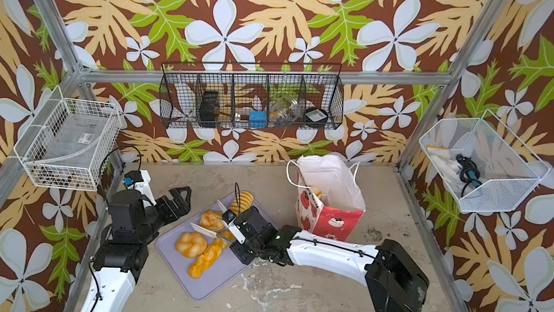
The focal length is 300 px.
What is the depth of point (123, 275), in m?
0.512
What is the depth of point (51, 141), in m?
0.794
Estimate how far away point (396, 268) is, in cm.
53.5
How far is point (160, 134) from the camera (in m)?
1.176
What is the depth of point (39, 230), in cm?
79.3
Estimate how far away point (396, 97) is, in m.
1.041
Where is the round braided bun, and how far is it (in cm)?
(190, 245), 96.0 cm
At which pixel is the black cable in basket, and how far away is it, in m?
(469, 171), 0.828 m
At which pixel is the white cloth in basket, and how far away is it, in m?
(445, 158), 0.881 m
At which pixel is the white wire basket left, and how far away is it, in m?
(71, 141), 0.810 m
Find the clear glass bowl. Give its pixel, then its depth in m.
(286, 110), 0.978 m
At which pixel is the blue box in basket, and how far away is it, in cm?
(257, 119), 96.9 cm
